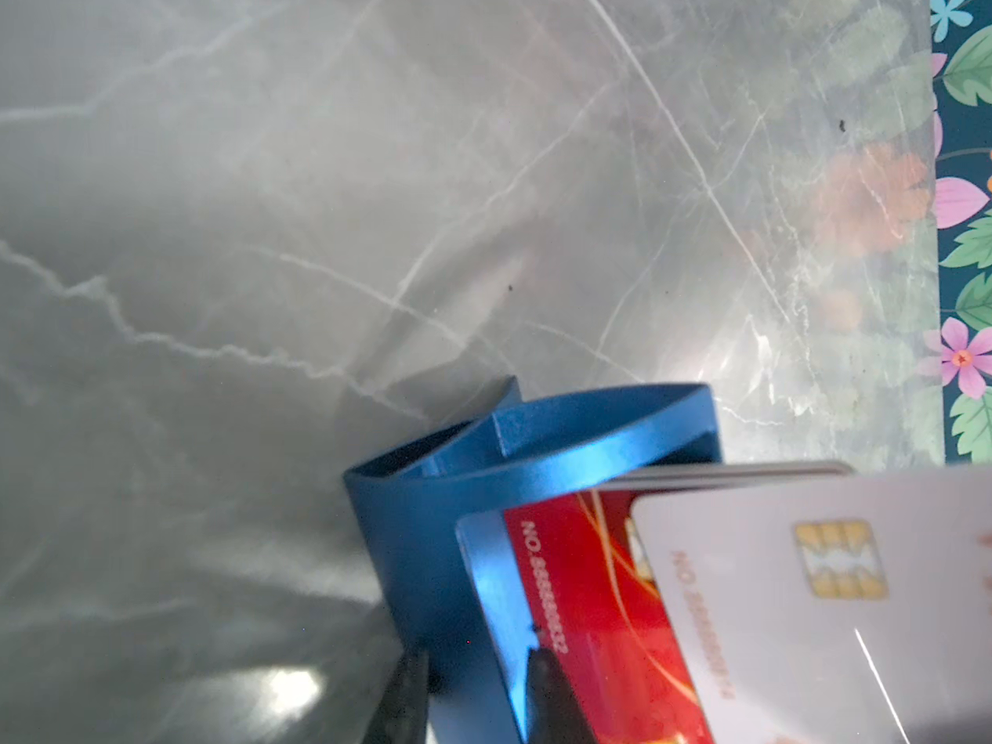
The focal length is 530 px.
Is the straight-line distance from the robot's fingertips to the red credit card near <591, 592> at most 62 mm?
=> yep
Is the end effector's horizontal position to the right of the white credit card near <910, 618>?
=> nope
